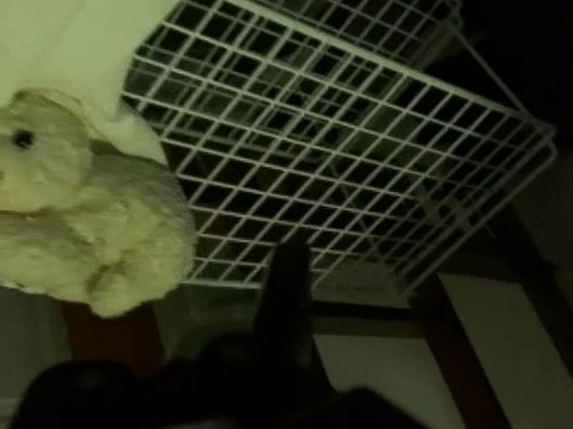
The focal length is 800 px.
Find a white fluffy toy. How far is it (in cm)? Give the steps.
Position in the image: (66, 212)
Edge pixels: (5, 284), (109, 144)
Size in the image = sqrt((109 - 5)^2 + (284 - 144)^2) = 174 px
Actual size: about 10.0 cm
Depth = focal length * actual size / size in the image = 800 * 10.0 / 174 = 46.0 cm
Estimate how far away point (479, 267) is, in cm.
144.1
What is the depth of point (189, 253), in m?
0.50
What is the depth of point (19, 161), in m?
0.40
